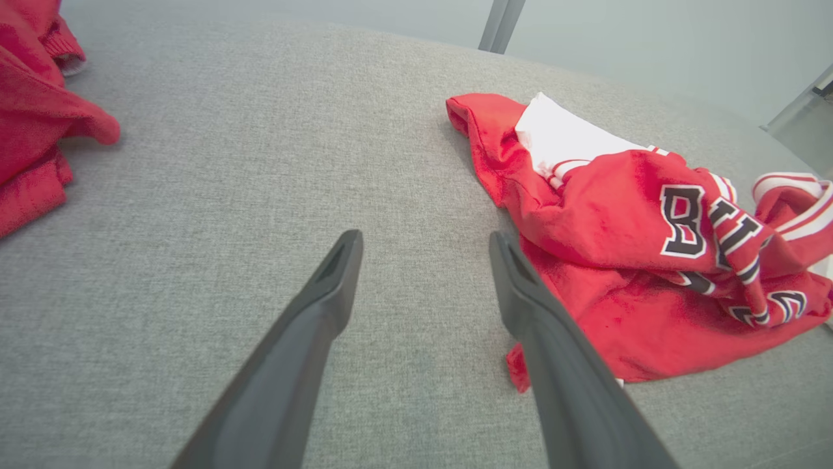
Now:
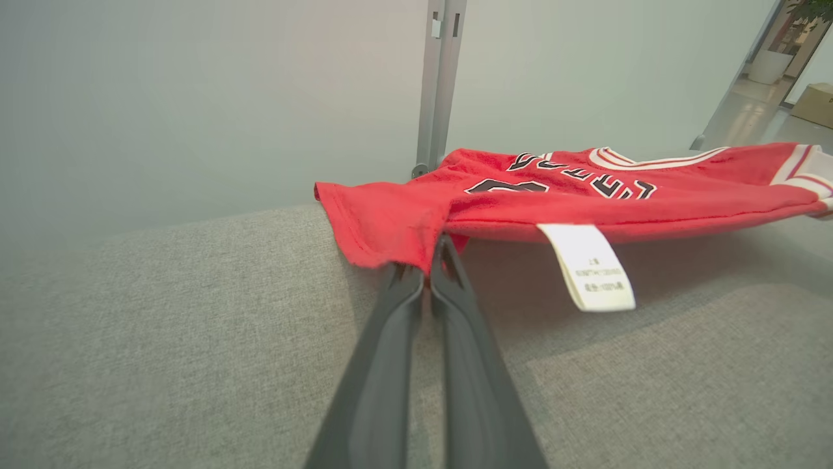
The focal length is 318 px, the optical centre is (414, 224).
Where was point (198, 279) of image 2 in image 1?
[318, 32]
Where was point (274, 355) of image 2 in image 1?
[355, 65]
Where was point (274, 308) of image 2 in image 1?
[358, 52]
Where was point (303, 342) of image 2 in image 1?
[370, 67]
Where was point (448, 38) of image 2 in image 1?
out of view
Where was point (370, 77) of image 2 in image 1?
out of view
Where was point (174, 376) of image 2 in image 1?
[306, 56]
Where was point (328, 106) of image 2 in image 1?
out of view
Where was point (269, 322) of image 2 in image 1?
[354, 56]
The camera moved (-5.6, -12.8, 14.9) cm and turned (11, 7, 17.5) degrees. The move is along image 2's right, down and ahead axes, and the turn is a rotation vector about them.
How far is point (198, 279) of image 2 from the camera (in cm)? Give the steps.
Same point in image 1: (318, 32)
Lens distortion: small
With the camera's turn undone = (318, 32) rotated by (-11, -7, -17.5) degrees = (240, 140)
Disparity in y = 140 - 279 = -139 px
Pixels from centre = 140 - 224 = -84 px
Depth = (focal length * move down - pixels from centre * move ahead) / disparity = (318 * (-12.8) - (-84) * 14.9) / (-139) = (-4070.4 - (-1251.6)) / (-139) = -2818.8 / (-139) = 20.3 cm
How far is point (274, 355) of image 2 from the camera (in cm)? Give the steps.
Same point in image 1: (355, 65)
Lens distortion: small
With the camera's turn undone = (355, 65) rotated by (-11, -7, -17.5) degrees = (284, 160)
Disparity in y = 160 - 355 = -195 px
Pixels from centre = 160 - 224 = -64 px
Depth = (focal length * move down - pixels from centre * move ahead) / disparity = (318 * (-12.8) - (-64) * 14.9) / (-195) = (-4070.4 - (-953.6)) / (-195) = -3116.8 / (-195) = 16.0 cm
